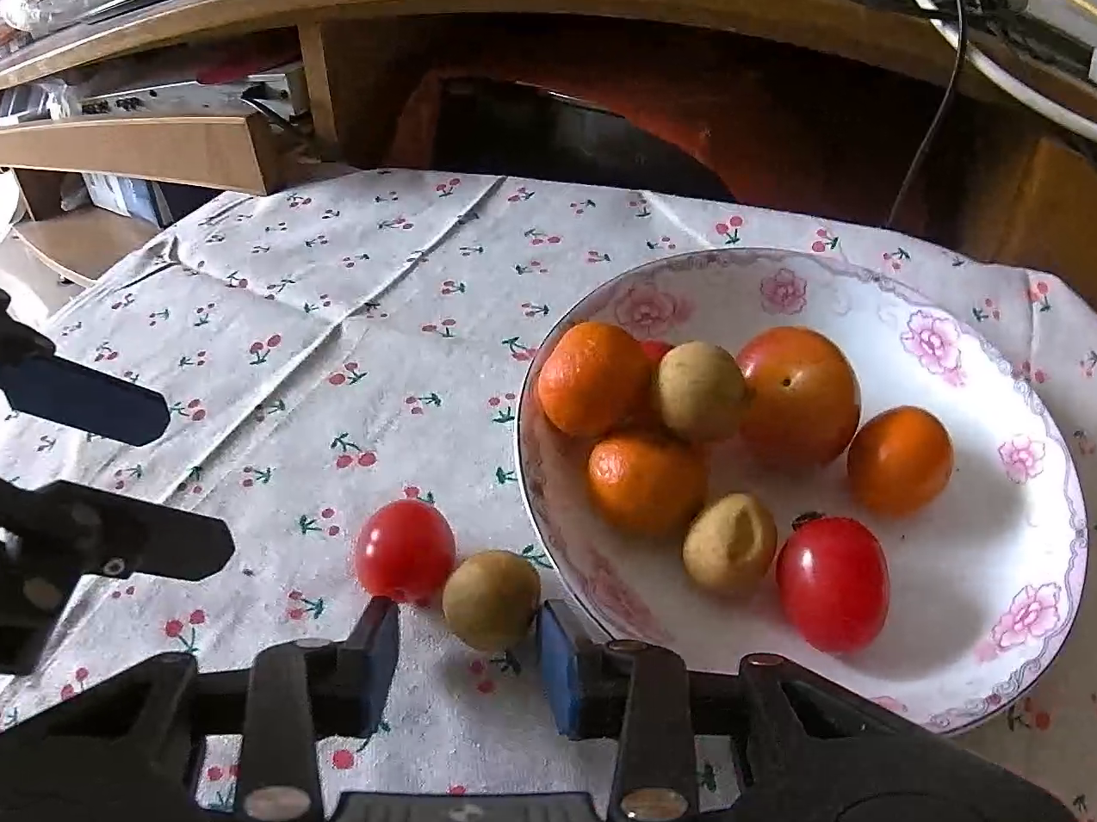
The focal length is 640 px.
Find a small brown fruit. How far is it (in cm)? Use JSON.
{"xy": [491, 600], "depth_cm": 14.5}
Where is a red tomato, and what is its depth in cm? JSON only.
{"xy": [405, 553], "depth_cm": 16.1}
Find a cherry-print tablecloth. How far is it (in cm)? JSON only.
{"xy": [304, 350], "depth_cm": 25.2}
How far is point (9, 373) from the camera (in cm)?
13.5
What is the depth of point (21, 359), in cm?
13.6
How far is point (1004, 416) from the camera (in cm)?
15.7
